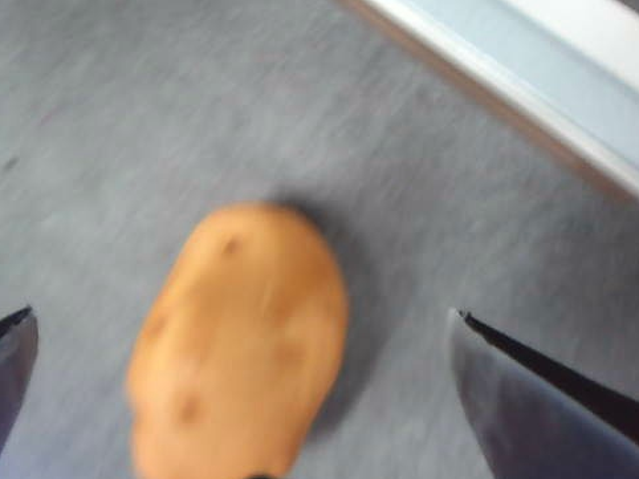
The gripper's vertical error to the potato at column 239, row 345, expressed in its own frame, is 0.024 m down.
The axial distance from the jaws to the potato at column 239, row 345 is 0.027 m.
